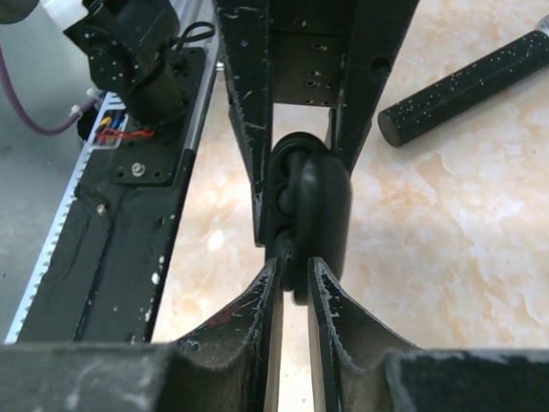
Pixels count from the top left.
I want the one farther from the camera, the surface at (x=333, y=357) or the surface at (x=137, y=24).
The surface at (x=137, y=24).
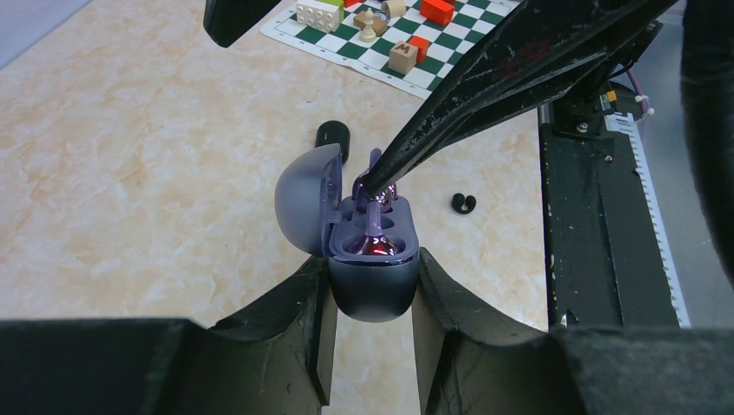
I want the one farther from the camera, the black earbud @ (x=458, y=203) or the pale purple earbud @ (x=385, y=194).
The black earbud.
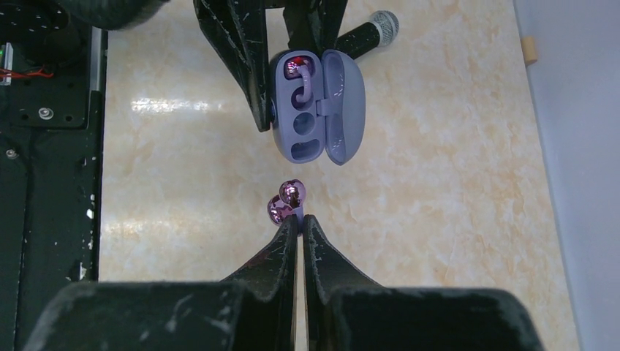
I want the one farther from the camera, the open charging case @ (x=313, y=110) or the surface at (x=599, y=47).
The surface at (x=599, y=47).
